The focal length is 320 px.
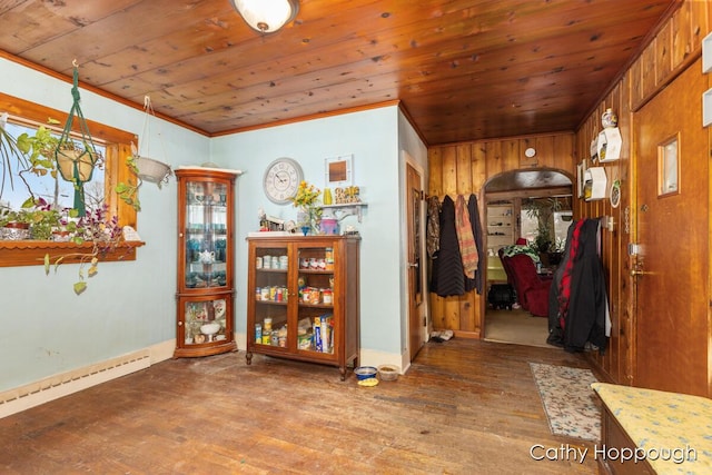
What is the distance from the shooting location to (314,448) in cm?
175

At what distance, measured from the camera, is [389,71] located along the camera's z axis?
2.36 m

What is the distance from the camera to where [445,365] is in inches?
117

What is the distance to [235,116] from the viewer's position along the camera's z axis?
126 inches

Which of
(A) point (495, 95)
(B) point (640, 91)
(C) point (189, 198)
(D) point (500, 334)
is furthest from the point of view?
(D) point (500, 334)

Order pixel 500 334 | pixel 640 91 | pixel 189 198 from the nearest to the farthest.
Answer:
pixel 640 91 → pixel 189 198 → pixel 500 334

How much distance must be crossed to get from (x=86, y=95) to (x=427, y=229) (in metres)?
3.40

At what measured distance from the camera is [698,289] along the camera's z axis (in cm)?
152

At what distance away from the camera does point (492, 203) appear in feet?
24.5

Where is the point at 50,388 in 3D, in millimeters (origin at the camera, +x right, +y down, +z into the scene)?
(-2162, 1071, 2277)

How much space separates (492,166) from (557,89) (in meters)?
1.28

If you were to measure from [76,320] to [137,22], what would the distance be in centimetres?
214

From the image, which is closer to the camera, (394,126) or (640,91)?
(640,91)

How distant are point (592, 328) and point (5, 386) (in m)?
4.16

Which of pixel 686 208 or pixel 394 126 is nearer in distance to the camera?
pixel 686 208

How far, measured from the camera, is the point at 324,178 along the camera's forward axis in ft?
10.3

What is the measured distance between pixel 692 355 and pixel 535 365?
1507mm

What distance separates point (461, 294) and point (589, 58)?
2379 millimetres

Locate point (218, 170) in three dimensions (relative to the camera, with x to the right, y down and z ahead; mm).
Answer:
(-1390, -676, 3256)

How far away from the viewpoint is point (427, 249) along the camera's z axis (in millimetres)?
3801

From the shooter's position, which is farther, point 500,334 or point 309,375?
point 500,334

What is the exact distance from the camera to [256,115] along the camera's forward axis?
3184 mm

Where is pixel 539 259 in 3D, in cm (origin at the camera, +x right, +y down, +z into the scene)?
(341, 41, 599)
